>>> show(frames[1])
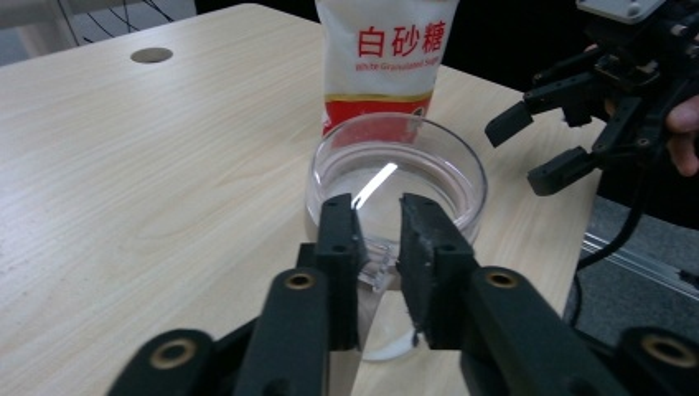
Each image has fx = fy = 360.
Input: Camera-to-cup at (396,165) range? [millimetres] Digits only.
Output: 183
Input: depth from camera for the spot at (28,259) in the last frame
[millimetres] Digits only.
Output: 229
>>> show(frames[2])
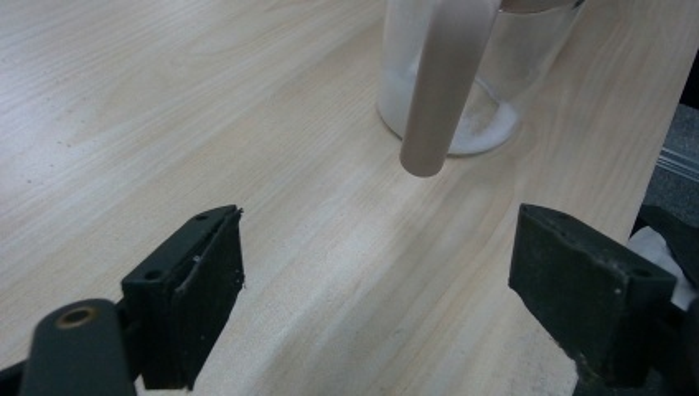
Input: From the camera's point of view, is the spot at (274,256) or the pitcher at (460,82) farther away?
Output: spot at (274,256)
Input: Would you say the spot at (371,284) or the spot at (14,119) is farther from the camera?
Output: spot at (14,119)
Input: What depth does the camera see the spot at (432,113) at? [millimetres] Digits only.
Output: 125
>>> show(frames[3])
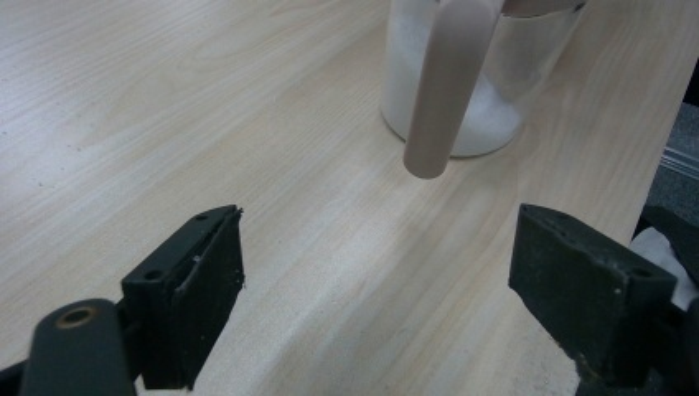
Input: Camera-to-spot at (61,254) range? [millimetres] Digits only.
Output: 152
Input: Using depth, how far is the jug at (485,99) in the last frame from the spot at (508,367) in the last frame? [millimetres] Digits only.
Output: 110
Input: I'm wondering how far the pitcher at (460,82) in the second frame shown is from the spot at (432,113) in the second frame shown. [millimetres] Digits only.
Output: 14
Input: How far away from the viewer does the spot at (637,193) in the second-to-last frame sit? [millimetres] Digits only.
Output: 175
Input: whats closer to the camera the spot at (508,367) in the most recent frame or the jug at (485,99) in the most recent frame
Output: spot at (508,367) in the most recent frame
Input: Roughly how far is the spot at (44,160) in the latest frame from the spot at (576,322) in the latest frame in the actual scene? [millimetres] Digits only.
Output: 233
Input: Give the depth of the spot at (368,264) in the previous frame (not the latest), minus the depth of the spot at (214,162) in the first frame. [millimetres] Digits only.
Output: -163
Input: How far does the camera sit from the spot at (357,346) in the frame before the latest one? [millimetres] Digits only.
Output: 132
